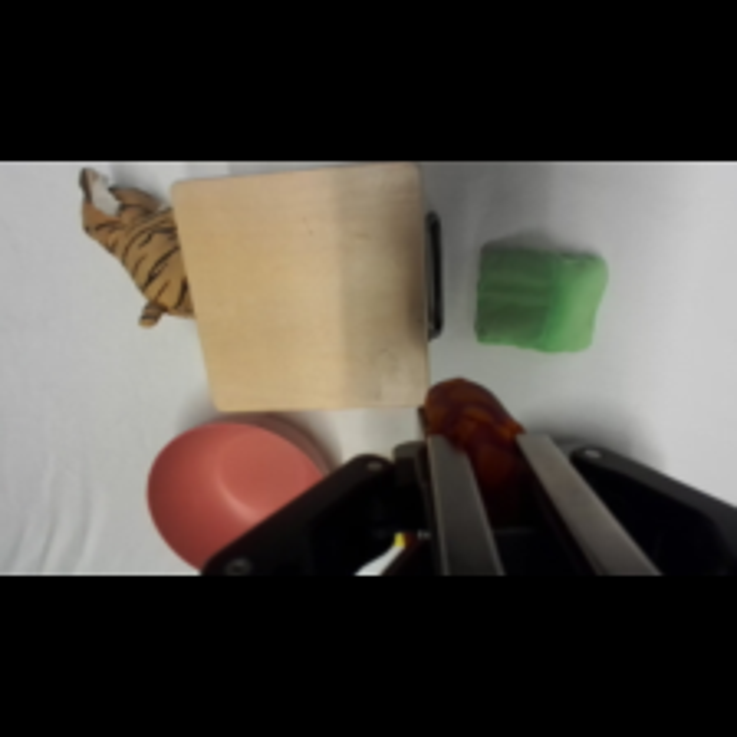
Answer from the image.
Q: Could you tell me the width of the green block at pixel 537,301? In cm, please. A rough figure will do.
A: ~9 cm.
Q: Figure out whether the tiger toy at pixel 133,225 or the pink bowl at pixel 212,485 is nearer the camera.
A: The tiger toy.
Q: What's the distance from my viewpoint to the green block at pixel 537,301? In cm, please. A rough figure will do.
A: ~30 cm.
